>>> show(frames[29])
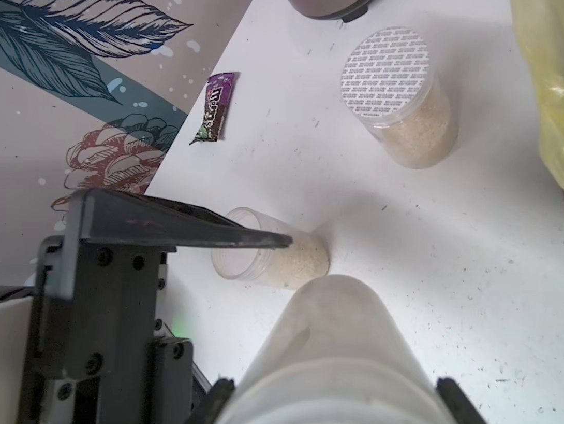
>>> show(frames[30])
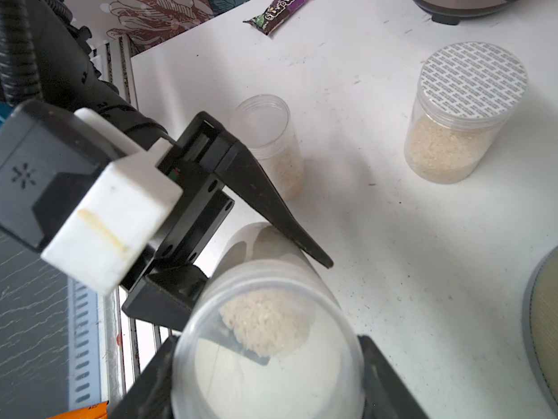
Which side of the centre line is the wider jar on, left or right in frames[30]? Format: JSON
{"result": "right"}
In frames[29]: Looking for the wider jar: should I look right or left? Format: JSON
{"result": "right"}
